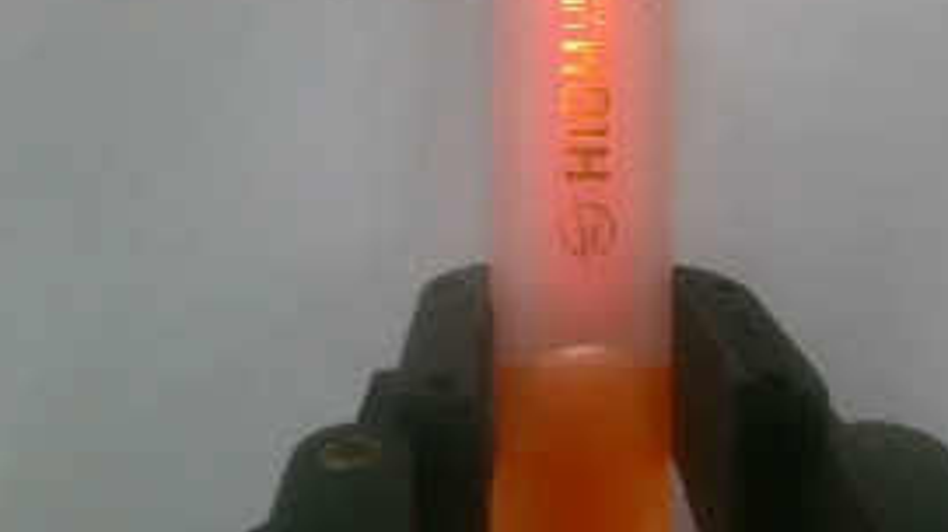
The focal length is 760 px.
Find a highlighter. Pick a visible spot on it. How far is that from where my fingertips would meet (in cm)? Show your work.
Where the fingertips would meet: pixel (576, 327), depth ≈ 11.2 cm
Highlighter: pixel (582, 8), depth ≈ 8.6 cm
Ahead = object depth - fingertip depth = 8.6 - 11.2 = -2.6 cm
Right of the fingertips ≈ -0.2 cm
Down from the fingertips ≈ -3.8 cm
Total distance = √(ahead² + right² + down²) = √((-2.6)² + (-0.2)² + (-3.8)²) = 4.6 cm
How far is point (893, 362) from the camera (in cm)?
12.6
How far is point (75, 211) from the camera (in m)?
0.12
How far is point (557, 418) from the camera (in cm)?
8.2
